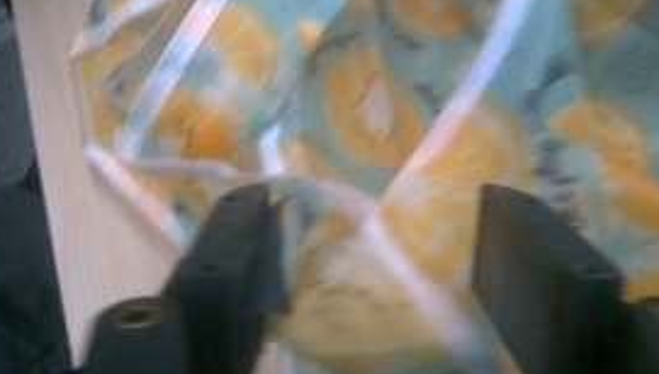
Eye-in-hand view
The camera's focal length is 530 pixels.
**Depth of the spot at pixel (x=47, y=151) from the viewer (cm)?**
21.1 cm

**Depth estimate for the spot at pixel (x=575, y=207), please. Give it in cm.**
16.9 cm

**What depth does the camera see the spot at pixel (x=429, y=6) at (cm)?**
18.6 cm

**Find how much deeper the spot at pixel (x=115, y=134) is than the spot at pixel (x=154, y=316) in this image. Give it in cm.**
13.9 cm

